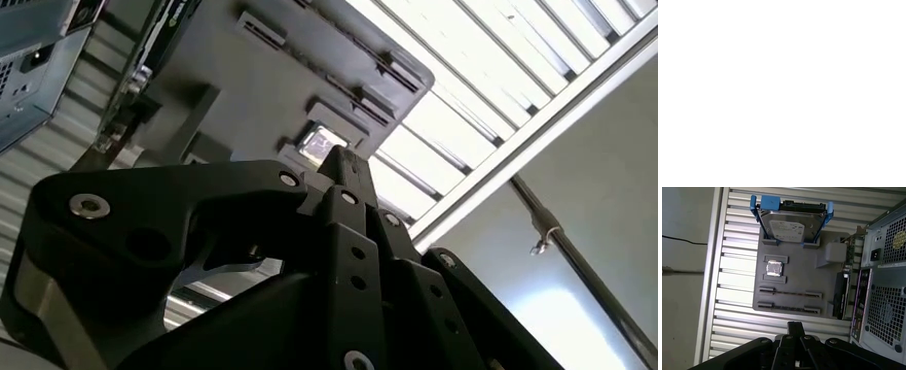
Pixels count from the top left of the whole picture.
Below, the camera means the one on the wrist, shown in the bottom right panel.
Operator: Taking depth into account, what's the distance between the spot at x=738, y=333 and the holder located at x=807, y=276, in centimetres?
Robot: 22.1
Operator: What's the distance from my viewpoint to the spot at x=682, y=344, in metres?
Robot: 1.197
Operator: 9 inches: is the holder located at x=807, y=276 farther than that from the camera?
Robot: yes
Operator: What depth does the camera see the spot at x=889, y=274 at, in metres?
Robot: 0.248
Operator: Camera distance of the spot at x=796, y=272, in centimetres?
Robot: 35.8
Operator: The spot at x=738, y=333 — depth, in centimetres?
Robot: 37.2
